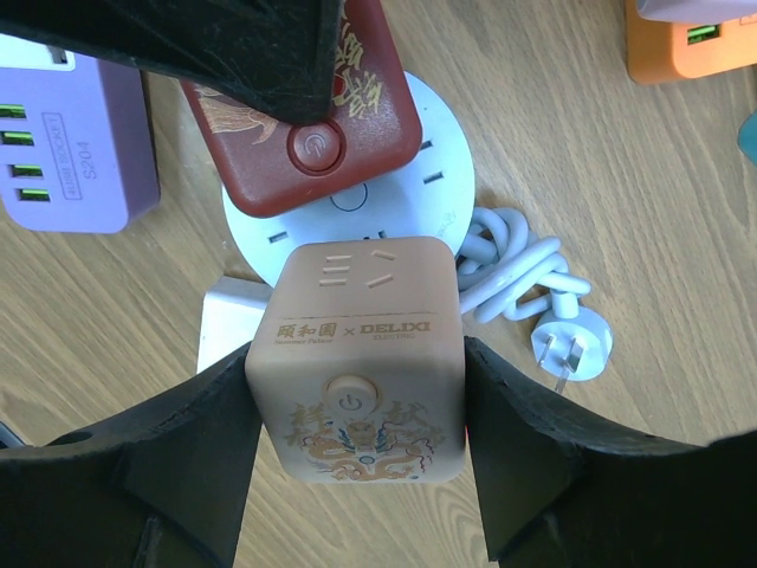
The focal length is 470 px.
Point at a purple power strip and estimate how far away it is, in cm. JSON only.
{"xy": [77, 160], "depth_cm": 17.7}
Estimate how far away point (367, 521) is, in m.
0.288
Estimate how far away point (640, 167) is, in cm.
21.7
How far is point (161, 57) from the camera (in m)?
0.087
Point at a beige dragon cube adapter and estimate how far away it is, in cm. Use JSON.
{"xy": [356, 367], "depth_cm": 11.3}
